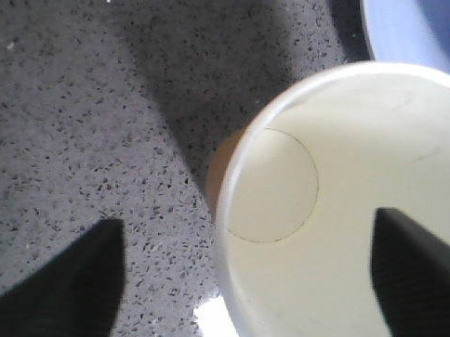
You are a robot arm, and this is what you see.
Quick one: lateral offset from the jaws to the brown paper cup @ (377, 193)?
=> Right by 5.1 cm
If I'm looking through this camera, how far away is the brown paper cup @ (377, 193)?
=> About 18.0 cm
